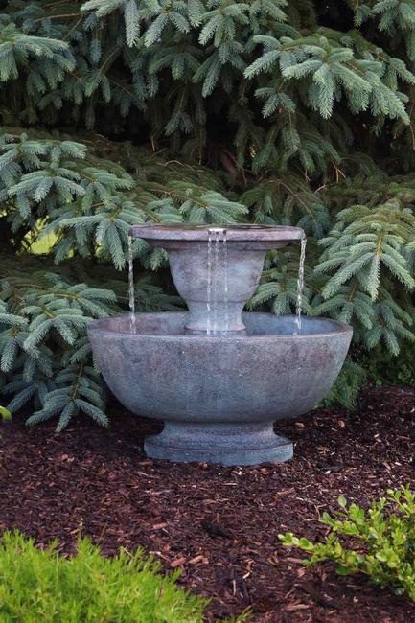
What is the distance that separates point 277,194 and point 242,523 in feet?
11.8

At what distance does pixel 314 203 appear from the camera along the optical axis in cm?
906

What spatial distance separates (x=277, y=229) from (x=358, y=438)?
1.47 metres

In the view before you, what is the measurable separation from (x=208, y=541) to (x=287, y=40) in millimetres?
3272

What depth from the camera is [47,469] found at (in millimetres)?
6827

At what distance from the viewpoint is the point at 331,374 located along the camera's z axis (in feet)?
22.7

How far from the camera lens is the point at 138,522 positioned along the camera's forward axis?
5885 mm

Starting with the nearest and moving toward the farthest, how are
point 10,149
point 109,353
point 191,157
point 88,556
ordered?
point 88,556 → point 109,353 → point 10,149 → point 191,157

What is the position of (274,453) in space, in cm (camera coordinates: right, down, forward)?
(32, 68, 701)

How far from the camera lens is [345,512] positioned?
6288mm

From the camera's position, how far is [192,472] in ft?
22.1

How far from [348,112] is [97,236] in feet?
10.5

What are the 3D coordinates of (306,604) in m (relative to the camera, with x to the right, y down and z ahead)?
(0.34, 1.01, 5.02)

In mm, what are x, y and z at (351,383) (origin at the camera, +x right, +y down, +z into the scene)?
(862, 434, 8762)

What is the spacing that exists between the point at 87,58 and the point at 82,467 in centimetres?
336

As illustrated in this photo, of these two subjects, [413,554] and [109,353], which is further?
[109,353]

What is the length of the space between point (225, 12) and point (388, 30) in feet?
4.23

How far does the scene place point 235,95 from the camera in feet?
31.2

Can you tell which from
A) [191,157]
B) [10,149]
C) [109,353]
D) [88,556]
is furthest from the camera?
[191,157]

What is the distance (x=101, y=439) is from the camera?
747cm

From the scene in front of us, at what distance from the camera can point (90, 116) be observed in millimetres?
9452

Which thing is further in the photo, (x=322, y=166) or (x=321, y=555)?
(x=322, y=166)
